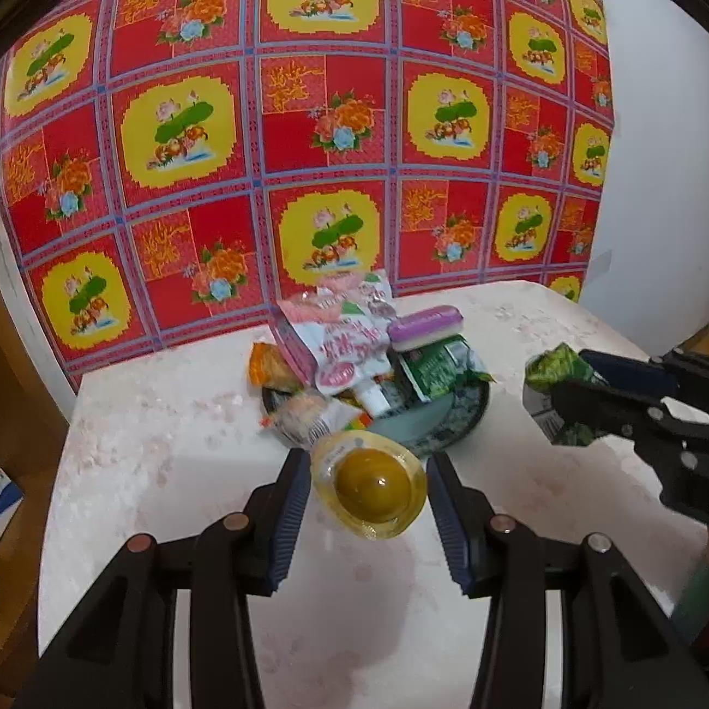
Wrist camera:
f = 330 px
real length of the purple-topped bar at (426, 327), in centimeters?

About 5.7 centimeters.

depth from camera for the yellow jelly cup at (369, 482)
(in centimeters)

About 10.6 centimeters.

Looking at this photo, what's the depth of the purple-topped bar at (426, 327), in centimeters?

About 23.9 centimeters.

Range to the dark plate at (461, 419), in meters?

About 0.228 meters.

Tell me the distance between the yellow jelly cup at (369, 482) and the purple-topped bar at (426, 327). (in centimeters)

About 15.6 centimeters.

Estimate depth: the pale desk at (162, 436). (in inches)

About 9.0 inches.

